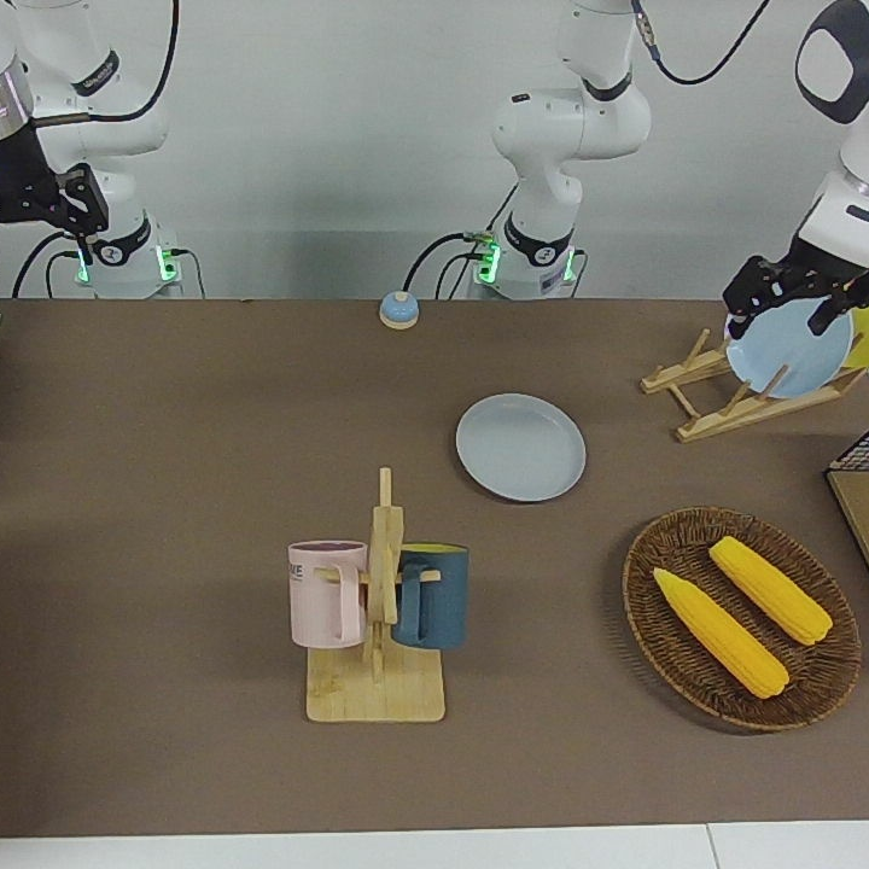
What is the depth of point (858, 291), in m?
0.776
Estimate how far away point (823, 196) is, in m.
0.643
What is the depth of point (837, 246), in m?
0.630
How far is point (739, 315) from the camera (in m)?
0.783
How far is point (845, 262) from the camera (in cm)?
68.7
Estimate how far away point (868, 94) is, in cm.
60.5
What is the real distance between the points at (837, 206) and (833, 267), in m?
0.080
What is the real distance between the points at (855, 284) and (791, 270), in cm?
11.1
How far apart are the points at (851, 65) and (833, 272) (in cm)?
18.2
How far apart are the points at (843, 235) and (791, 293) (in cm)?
12.6
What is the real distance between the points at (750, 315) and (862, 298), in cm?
11.5
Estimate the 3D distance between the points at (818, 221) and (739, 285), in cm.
12.6
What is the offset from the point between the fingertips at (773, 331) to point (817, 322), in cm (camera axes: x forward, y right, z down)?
-1.1, 4.2, -0.8
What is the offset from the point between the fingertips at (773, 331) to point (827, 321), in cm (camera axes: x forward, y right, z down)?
-2.4, 4.4, -0.7
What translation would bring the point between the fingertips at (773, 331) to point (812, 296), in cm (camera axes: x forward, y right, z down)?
-6.0, 0.5, -2.7
